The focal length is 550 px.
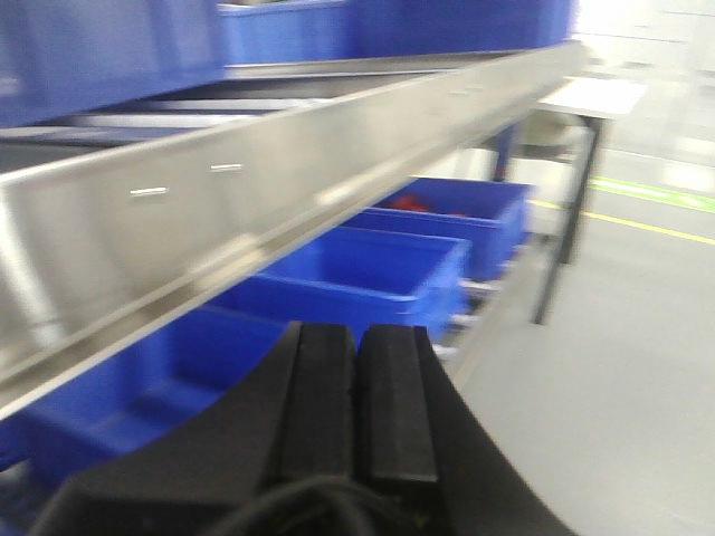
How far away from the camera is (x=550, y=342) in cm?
184.9

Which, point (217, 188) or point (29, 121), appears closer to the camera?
point (217, 188)

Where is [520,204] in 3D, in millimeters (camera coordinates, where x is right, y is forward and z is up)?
(469, 1476, 103)

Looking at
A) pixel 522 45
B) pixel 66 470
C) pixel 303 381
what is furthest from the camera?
pixel 522 45

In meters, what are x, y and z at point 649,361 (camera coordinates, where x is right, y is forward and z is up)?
(0.975, 1.776, -0.377)

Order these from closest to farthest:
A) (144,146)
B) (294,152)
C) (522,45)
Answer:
(144,146)
(294,152)
(522,45)

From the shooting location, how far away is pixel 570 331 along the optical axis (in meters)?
1.920

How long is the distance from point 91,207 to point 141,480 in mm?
220

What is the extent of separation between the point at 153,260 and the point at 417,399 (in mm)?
232

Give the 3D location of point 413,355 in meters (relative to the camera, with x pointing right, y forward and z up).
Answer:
(0.014, 0.108, -0.022)

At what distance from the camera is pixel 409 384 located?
3.82 inches

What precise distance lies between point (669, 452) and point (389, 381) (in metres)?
1.640

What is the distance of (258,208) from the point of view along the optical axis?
36.4 centimetres

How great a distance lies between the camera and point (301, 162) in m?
0.396

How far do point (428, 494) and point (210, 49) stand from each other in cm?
75.3

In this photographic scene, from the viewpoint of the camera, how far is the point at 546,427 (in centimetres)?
148.4

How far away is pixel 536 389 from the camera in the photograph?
162.7cm

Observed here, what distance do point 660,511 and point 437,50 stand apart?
1.144 metres

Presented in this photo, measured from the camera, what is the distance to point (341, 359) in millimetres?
106

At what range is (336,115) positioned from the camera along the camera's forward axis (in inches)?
16.94

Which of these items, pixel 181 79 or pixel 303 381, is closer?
pixel 303 381

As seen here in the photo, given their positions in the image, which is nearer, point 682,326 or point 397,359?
point 397,359

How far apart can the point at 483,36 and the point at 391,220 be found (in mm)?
455
